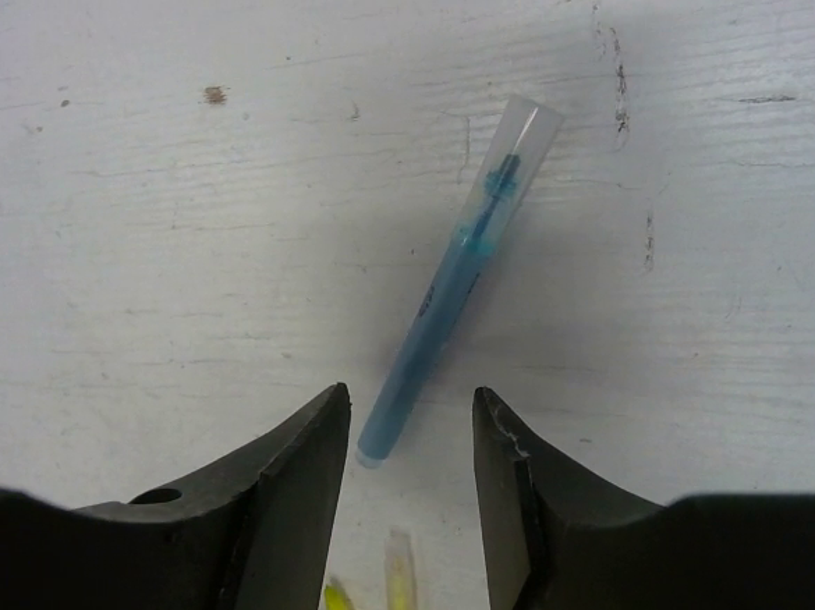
Measured from the fingertips, the blue pen is 7.9 cm away.
